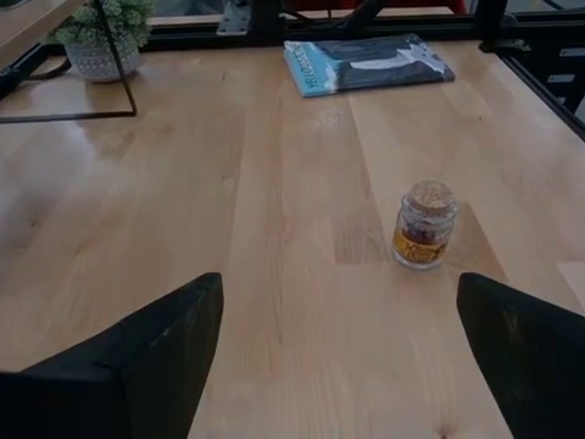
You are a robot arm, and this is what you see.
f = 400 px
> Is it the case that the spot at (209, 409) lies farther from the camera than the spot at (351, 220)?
No.
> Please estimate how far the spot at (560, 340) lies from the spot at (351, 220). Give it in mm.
Around 272 millimetres.
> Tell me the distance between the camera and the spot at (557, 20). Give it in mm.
Around 625 millimetres.
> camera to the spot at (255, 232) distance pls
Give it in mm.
Around 334 millimetres.
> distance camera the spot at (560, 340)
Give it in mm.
Around 68 millimetres.
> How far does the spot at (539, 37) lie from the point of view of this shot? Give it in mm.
Around 622 millimetres.
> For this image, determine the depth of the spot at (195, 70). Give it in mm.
Around 589 millimetres.
